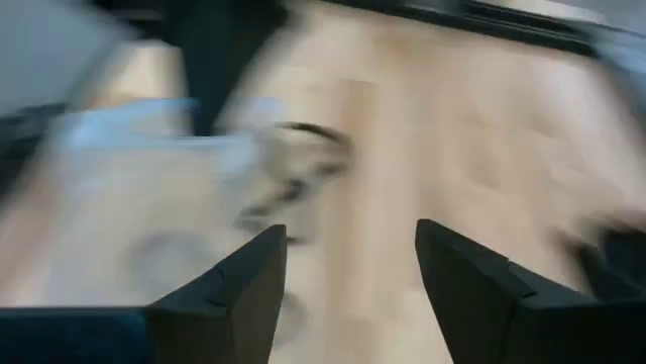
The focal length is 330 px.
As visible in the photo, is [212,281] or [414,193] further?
[414,193]

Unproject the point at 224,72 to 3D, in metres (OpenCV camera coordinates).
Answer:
(-0.044, -0.050, 0.150)

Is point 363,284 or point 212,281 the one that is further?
point 363,284

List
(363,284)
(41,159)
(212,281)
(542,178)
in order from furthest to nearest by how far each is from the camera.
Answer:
1. (542,178)
2. (41,159)
3. (363,284)
4. (212,281)

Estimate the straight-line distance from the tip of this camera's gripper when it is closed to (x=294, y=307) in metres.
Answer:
0.19

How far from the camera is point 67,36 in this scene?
42.9 cm

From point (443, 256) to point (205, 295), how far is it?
0.06 metres

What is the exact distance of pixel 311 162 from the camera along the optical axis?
365mm

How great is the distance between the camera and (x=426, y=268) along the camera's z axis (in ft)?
0.31

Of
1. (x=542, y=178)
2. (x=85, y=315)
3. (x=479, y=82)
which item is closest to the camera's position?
(x=85, y=315)

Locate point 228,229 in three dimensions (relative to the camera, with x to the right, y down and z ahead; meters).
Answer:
(-0.086, 0.043, 0.308)

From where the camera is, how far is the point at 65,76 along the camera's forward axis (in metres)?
0.39

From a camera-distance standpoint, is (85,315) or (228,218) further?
(228,218)

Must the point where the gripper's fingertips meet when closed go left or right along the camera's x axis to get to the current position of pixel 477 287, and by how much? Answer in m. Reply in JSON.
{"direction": "right", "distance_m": 0.023}

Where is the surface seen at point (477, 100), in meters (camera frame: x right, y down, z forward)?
(0.224, -0.116, 0.465)

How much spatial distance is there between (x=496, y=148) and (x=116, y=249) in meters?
0.43

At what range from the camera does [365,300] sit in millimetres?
287

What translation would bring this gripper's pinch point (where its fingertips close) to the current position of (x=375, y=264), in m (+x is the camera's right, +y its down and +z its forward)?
(0.041, 0.058, 0.199)

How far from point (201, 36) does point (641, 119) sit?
24.72 inches

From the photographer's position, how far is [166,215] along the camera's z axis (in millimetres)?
307

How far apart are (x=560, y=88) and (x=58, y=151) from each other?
0.68m

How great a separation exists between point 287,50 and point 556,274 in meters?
0.43

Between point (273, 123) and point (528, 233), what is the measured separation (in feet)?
1.01

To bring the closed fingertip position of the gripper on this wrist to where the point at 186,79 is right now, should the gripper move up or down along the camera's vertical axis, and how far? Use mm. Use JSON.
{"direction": "up", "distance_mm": 67}

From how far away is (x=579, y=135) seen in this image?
0.45 m

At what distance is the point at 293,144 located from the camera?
0.38 metres

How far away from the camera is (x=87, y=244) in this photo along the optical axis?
0.28 metres
